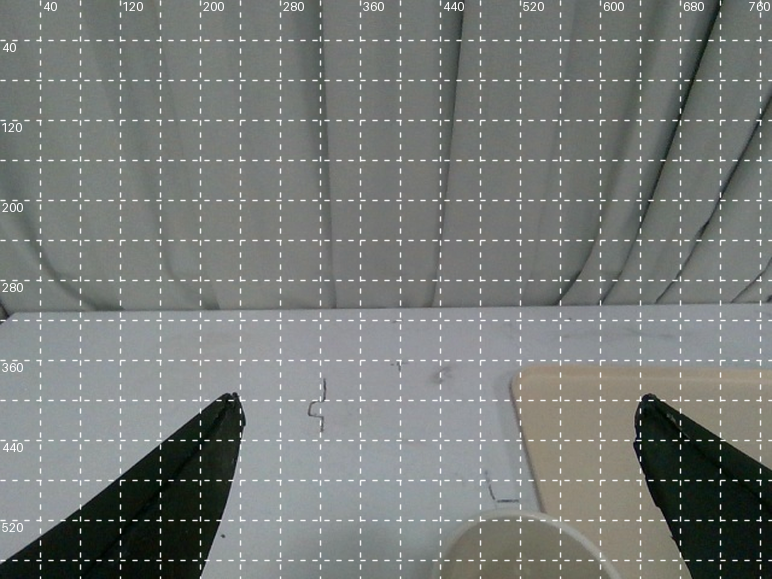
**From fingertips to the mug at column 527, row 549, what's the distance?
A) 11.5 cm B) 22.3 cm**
B

